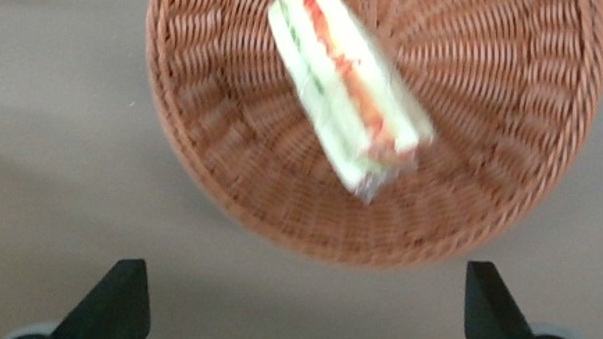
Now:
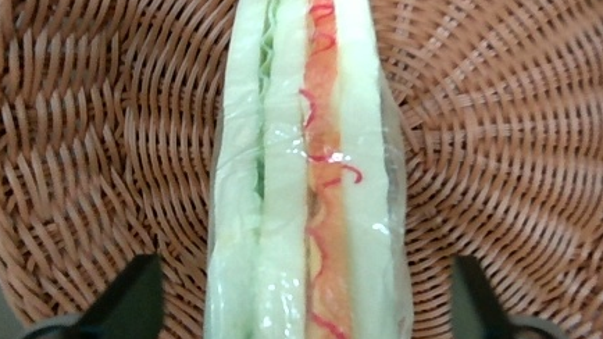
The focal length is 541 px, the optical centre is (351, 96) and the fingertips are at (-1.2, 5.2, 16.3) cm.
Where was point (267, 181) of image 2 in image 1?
[321, 83]
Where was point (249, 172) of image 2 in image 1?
[312, 86]
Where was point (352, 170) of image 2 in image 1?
[355, 60]
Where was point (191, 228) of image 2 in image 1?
[307, 154]
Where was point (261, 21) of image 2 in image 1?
[284, 21]
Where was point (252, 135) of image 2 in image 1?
[305, 71]
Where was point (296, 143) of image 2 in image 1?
[325, 63]
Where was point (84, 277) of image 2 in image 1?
[267, 200]
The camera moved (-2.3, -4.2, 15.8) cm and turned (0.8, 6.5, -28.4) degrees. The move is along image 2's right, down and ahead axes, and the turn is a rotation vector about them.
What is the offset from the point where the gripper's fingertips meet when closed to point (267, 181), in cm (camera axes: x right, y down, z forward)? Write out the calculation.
Match in image 1: (321, 83)
Lens distortion: small
Corrected for the turn = (321, 83) rotated by (-0.8, -6.5, 28.4) degrees = (269, 62)
Disparity in y = 62 - 181 = -119 px
Pixels from centre = 62 - 96 = -34 px
Depth = (focal length * move down - pixels from centre * move ahead) / disparity = (541 * (-4.2) - (-34) * 15.8) / (-119) = (-2272.2 - (-537.2)) / (-119) = -1735 / (-119) = 14.6 cm
Right of the camera = (x - centre x) * depth / focal length = (267 - 351) * 14.6 / 541 = -2.3 cm
Down from the camera = (y - centre y) * depth / focal length = (181 - 96) * 14.6 / 541 = 2.3 cm
Offset = (right, down, depth) - fingertips = (-2.3, 2.3, 14.6) - (-1.2, 5.2, 16.3) = (-1.1, -2.9, -1.7) cm
Is that point where the fingertips would close? no
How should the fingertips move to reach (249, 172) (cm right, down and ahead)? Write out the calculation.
Match in image 1: (312, 86)
Lens distortion: small
Corrected for the turn = (312, 86) rotated by (-0.8, -6.5, 28.4) degrees = (260, 61)
Disparity in y = 61 - 172 = -111 px
Pixels from centre = 61 - 96 = -35 px
Depth = (focal length * move down - pixels from centre * move ahead) / disparity = (541 * (-4.2) - (-35) * 15.8) / (-111) = (-2272.2 - (-553)) / (-111) = -1719.2 / (-111) = 15.5 cm
Right of the camera = (x - centre x) * depth / focal length = (249 - 351) * 15.5 / 541 = -2.9 cm
Down from the camera = (y - centre y) * depth / focal length = (172 - 96) * 15.5 / 541 = 2.2 cm
Offset = (right, down, depth) - fingertips = (-2.9, 2.2, 15.5) - (-1.2, 5.2, 16.3) = (-1.7, -3.0, -0.8) cm
Is that point where the fingertips would close? no
